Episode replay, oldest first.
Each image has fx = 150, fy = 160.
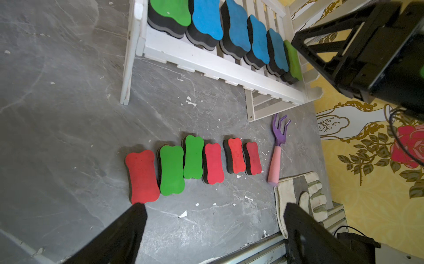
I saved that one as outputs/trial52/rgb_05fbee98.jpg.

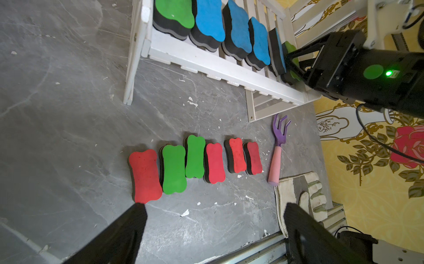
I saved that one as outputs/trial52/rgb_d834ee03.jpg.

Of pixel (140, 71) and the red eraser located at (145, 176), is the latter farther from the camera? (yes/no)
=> No.
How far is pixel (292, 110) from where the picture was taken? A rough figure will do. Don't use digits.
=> Fifty-five centimetres.
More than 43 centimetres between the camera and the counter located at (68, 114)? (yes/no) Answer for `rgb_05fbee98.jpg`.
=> No.
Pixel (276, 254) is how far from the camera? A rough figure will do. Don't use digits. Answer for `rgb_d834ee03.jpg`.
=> Thirty-five centimetres.
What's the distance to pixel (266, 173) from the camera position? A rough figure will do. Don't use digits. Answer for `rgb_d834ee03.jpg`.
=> Thirty-nine centimetres.
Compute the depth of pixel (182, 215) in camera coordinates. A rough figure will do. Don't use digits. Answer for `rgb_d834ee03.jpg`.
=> Twenty-five centimetres.
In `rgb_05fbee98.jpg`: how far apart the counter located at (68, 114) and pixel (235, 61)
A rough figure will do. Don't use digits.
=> Twenty-four centimetres.
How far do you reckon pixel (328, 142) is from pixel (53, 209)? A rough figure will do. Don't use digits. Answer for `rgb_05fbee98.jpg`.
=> Eighty-six centimetres.
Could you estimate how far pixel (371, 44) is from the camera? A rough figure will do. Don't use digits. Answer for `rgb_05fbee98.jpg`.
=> Thirteen centimetres.
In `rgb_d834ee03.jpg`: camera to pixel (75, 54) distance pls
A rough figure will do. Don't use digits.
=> Twenty-two centimetres.
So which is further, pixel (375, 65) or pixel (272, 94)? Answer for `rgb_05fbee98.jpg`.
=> Pixel (272, 94).
